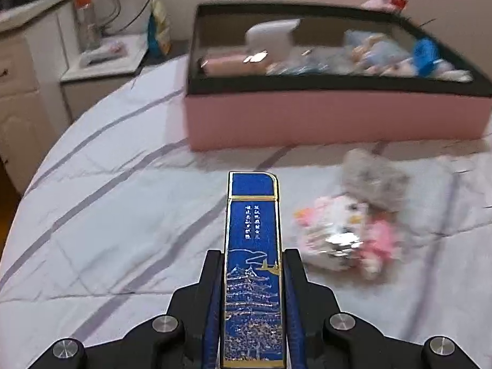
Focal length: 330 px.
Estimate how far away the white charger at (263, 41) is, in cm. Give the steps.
Actual span ≈ 4.7 cm
Opposite edges: (246, 43), (292, 40)
Span in pixels = sqrt((292 - 246)^2 + (43 - 40)^2) = 46 px
Distance from the camera = focal length * actual span / span in pixels = 330 * 4.7 / 46 = 33.7 cm
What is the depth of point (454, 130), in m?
0.261
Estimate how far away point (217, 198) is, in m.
0.207
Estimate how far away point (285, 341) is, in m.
0.091
